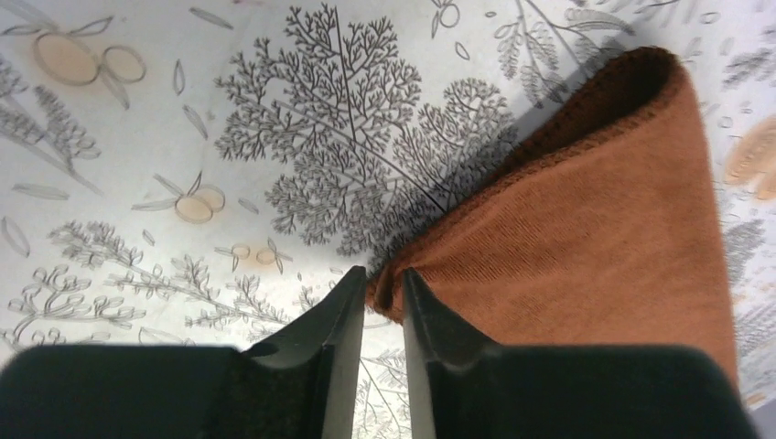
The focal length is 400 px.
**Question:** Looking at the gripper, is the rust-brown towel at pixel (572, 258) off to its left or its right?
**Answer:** Right.

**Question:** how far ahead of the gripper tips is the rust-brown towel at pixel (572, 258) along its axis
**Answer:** 2.5 centimeters.

